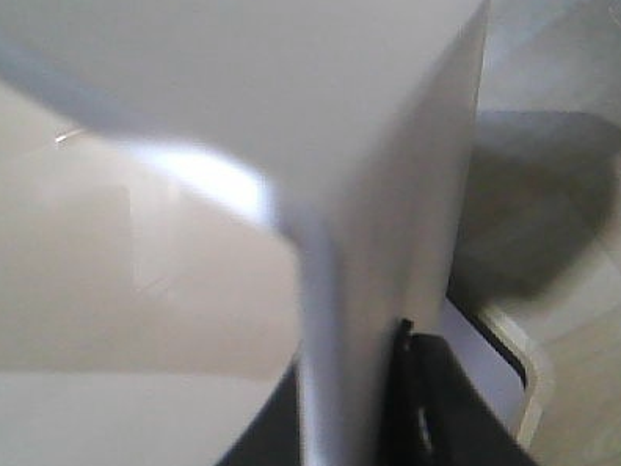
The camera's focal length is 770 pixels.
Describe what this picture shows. A blurry close-up shows pale grey and beige surfaces meeting at a glossy edge, with a black object at the bottom and a shadowed, lined surface on the right.
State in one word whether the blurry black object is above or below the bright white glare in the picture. Below
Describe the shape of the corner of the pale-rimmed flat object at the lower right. The corner is rounded.
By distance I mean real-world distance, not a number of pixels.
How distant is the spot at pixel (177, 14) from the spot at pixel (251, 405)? about 316 mm
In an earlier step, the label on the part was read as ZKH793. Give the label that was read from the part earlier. The label on the part was ZKH793.
